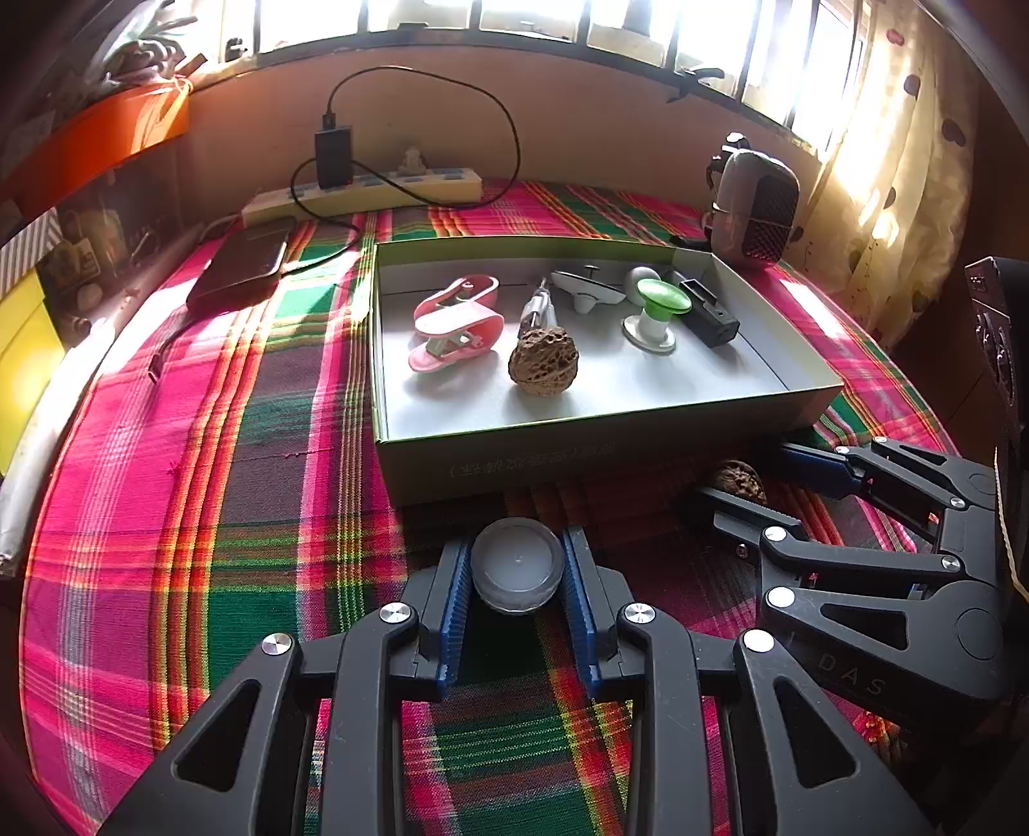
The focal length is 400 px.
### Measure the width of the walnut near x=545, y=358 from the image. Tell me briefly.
Around 3.0 centimeters across.

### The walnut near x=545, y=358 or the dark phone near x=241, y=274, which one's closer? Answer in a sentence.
The walnut is closest.

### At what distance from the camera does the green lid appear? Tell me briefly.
Around 19.6 centimeters.

